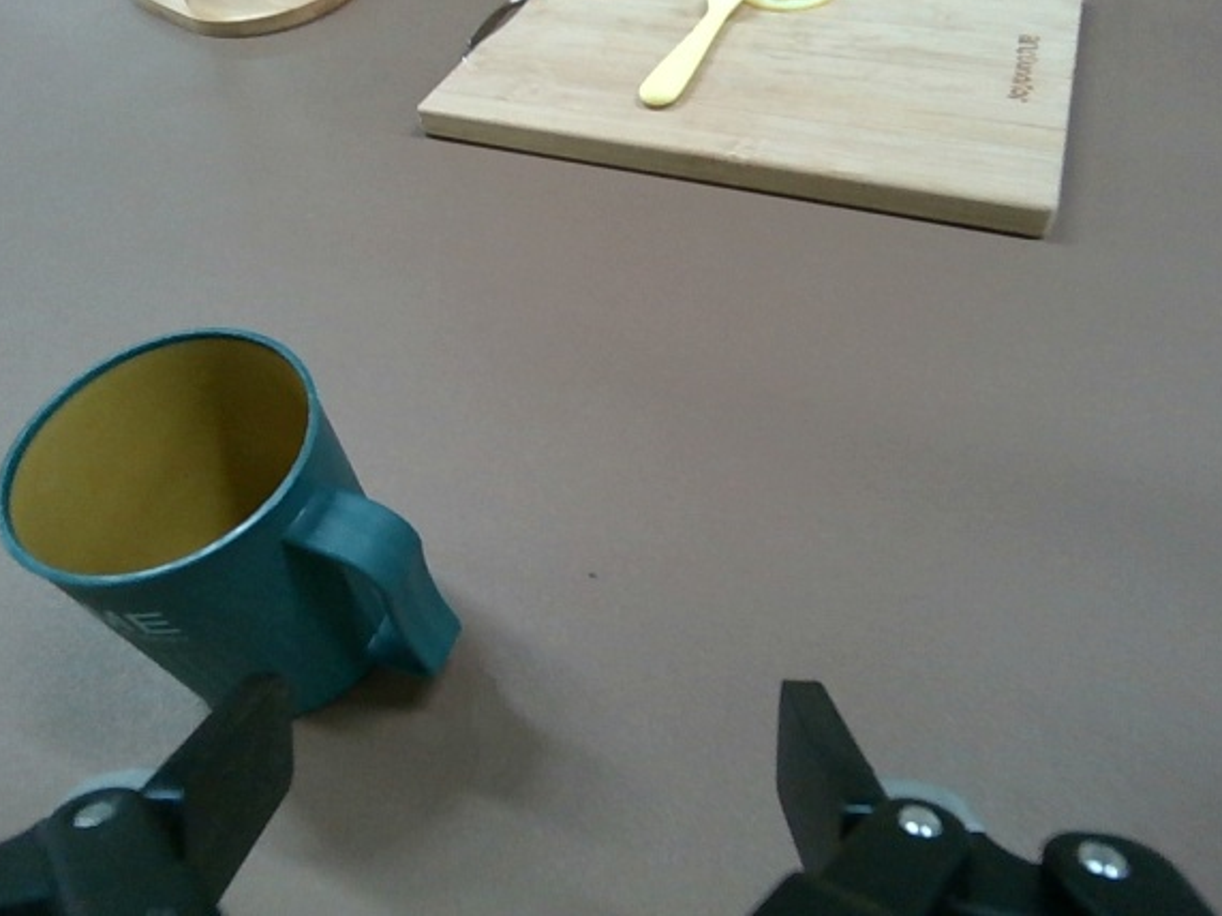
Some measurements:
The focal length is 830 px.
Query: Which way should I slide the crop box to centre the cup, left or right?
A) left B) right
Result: A)
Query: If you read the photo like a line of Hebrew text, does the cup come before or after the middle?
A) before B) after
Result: B)
